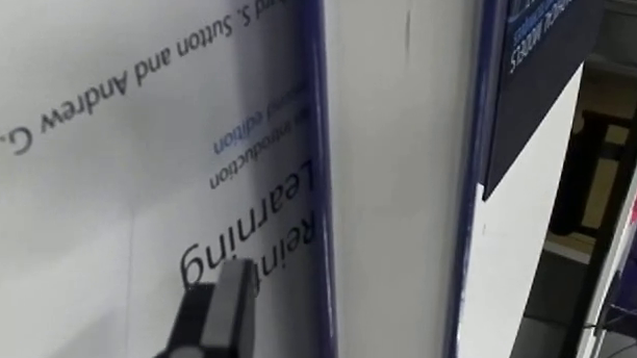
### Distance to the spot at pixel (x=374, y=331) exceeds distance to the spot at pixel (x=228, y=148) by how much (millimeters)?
About 27 mm.

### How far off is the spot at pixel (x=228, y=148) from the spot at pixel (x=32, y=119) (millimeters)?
About 59 mm.

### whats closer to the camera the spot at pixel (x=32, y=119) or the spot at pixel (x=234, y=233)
The spot at pixel (x=32, y=119).

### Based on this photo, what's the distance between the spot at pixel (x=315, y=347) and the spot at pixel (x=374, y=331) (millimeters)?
About 57 mm.

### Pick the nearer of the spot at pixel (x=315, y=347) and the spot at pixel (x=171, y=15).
The spot at pixel (x=171, y=15).

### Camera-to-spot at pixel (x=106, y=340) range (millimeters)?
About 154 mm.

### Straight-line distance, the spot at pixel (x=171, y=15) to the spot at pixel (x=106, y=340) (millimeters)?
About 71 mm.

